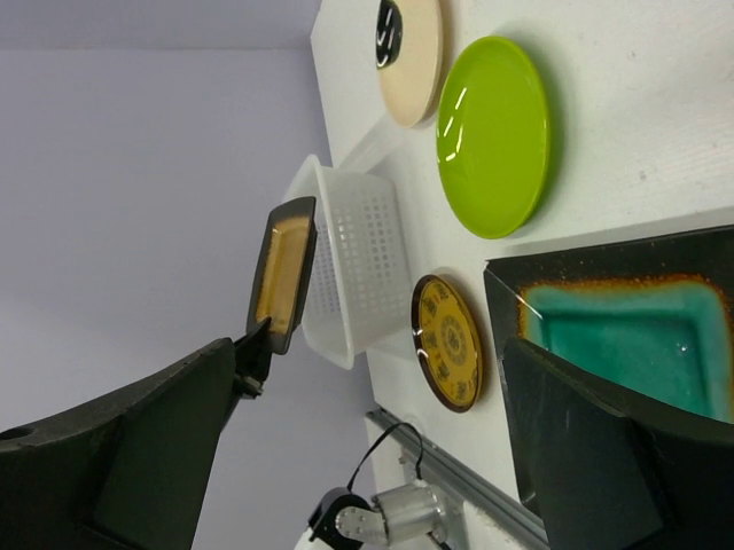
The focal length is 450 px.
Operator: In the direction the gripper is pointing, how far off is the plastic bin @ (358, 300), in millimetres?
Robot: 251mm
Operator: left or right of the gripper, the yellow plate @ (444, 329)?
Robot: Right
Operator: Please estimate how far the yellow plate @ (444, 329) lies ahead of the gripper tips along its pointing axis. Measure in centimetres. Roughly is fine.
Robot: 21cm
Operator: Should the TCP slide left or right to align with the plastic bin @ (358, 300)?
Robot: Left
